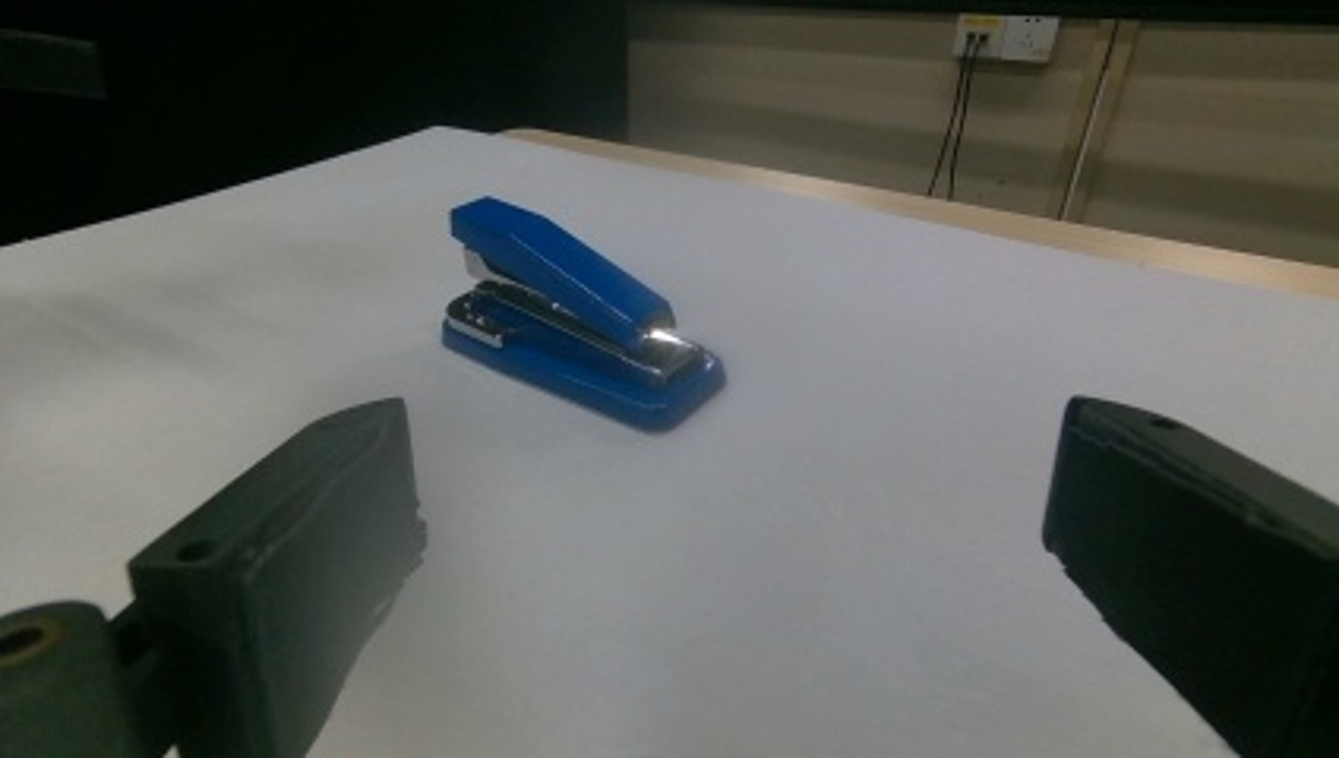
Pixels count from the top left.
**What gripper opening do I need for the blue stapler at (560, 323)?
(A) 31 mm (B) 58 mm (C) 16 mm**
B

